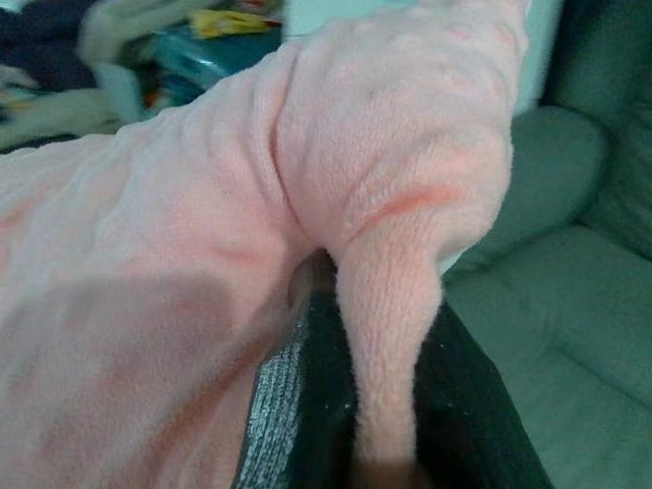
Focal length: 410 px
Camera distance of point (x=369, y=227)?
2.7 inches
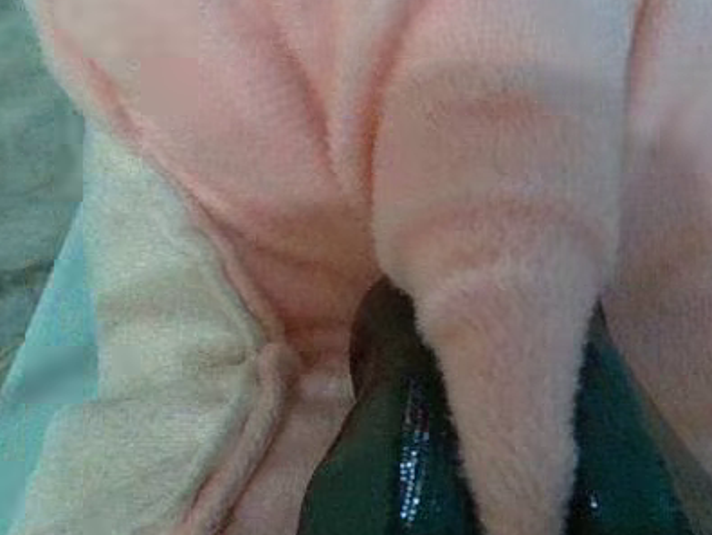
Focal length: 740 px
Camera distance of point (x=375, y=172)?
3.1 inches
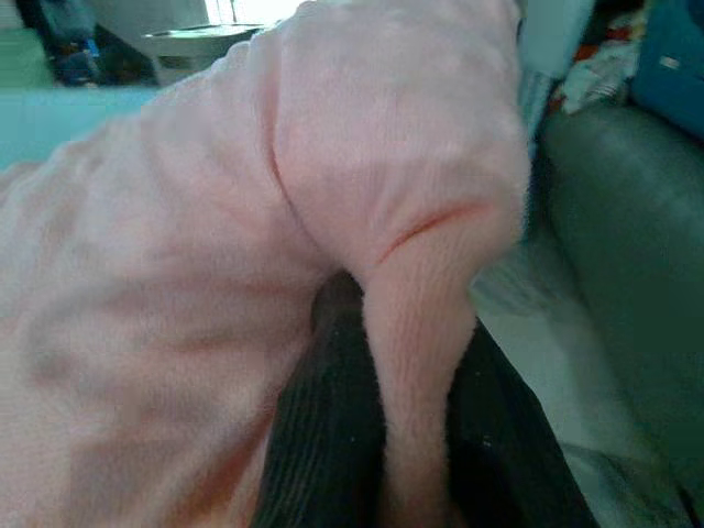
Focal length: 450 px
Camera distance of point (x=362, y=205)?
3.1 inches
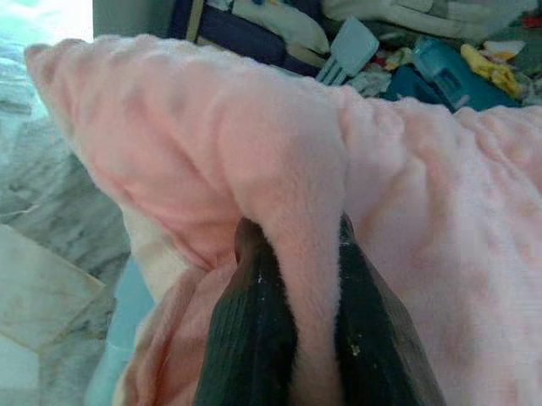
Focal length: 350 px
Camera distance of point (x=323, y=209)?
2.5 inches
